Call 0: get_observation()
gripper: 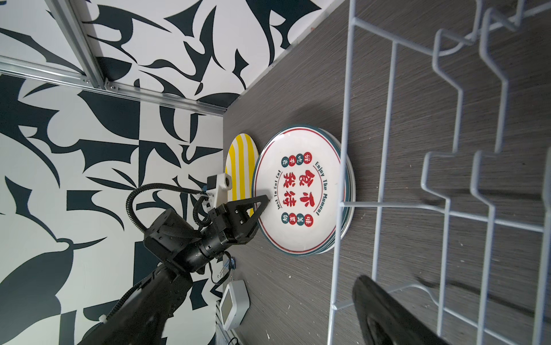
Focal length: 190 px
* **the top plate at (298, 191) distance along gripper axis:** 9.0in
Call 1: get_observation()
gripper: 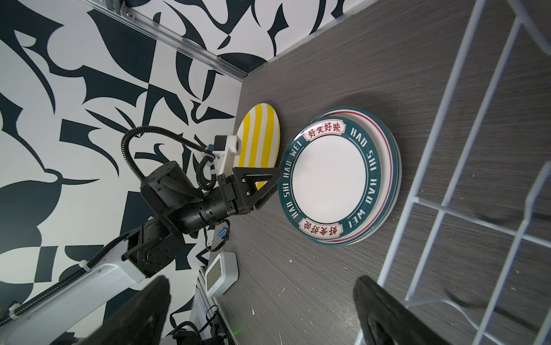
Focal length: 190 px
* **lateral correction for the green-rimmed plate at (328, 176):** right
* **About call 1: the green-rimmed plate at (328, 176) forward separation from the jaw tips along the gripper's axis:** 8.5in
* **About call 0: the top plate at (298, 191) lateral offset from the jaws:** 2.0in right
